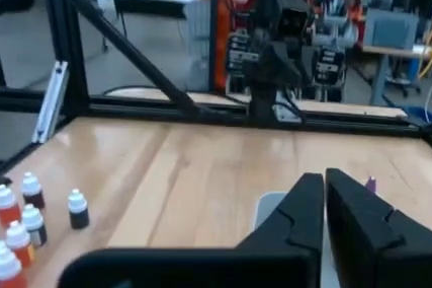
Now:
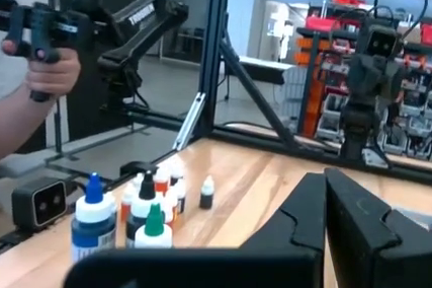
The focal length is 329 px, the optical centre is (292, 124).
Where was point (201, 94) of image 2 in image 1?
[62, 63]
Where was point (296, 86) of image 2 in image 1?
[201, 22]
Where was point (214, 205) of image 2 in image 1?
[93, 219]
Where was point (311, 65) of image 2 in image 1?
out of view
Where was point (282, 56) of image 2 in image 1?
out of view
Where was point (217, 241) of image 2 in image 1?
hidden
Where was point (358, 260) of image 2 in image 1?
on the gripper
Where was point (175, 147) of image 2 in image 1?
[36, 139]
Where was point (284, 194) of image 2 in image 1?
[186, 180]
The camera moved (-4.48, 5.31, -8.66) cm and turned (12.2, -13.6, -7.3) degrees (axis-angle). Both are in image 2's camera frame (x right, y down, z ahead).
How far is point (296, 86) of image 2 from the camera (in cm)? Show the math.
Same point in image 1: (201, 22)
Lens distortion: small
Without the rotation = (201, 22) rotated by (-12.2, 13.6, 7.3) degrees = (292, 92)
Parallax in y = 92 - 86 = 6 px, too small to triangulate
Depth by eye: about 276.7 cm
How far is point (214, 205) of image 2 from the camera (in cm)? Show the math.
Same point in image 1: (93, 219)
Lens distortion: small
Without the rotation = (93, 219) rotated by (-12.2, 13.6, 7.3) degrees = (164, 264)
Parallax in y = 264 - 205 = 59 px
Pixels from centre = 264 - 124 = 140 px
Depth = (focal length * move down - pixels from centre * move ahead) / parallax = (329 * 5.31 - 140 * (-8.66)) / 59 = (1746.99 - (-1212.4)) / 59 = 2959.39 / 59 = 50.2 cm
